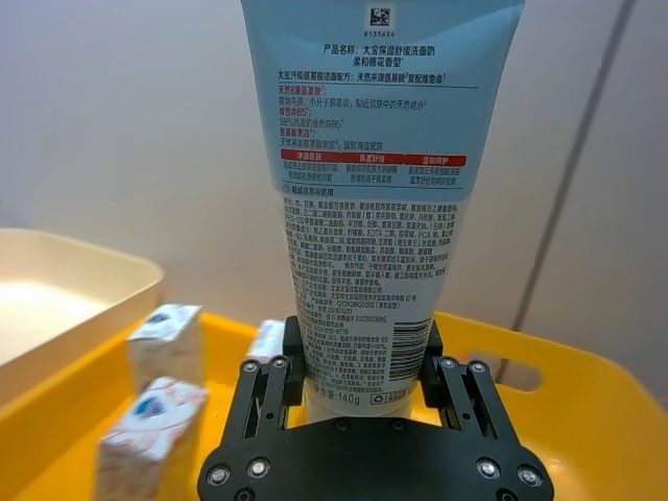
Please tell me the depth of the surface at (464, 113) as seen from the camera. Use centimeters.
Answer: approx. 9.5 cm
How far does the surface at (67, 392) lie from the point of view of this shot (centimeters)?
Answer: approx. 30.3 cm
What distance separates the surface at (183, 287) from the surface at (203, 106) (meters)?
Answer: approx. 0.213 m
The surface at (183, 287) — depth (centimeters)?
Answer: approx. 49.9 cm
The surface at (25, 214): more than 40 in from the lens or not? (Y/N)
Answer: N
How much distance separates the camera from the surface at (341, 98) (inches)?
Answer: approx. 3.8 in
